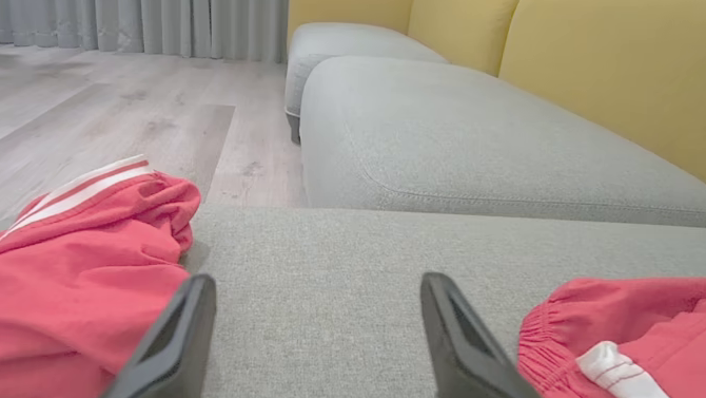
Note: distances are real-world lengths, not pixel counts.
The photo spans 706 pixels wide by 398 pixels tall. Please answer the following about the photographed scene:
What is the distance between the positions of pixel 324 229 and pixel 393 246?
62 millimetres

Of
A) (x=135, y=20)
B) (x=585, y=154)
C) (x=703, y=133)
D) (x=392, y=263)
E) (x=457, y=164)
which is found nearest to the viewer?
(x=392, y=263)

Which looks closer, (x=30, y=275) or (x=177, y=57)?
(x=30, y=275)

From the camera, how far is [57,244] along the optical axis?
0.252 m

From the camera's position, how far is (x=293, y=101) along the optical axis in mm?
1937

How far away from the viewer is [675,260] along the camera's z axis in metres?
0.435

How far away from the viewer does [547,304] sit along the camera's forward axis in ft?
0.968

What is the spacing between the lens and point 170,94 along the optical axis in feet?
8.309

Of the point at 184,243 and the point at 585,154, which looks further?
the point at 585,154

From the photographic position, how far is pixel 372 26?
2.885m

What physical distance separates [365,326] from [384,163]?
0.456m

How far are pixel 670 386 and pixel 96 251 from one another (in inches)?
10.77

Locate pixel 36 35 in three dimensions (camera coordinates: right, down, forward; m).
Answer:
(-2.172, -1.128, 3.468)

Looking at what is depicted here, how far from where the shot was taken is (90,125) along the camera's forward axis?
6.349ft

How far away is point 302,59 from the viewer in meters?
1.923

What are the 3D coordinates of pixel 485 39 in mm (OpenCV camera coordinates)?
(444, -535, 1831)

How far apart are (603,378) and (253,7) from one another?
3764mm

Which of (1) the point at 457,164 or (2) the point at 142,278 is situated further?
(1) the point at 457,164

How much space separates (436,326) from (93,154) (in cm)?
177.1

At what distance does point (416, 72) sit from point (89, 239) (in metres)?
1.238

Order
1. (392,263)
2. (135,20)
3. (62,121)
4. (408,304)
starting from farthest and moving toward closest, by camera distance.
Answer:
(135,20) → (62,121) → (392,263) → (408,304)

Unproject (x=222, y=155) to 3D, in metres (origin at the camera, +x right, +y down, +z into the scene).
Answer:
(-0.448, -0.148, 1.763)

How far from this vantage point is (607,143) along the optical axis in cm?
90.9
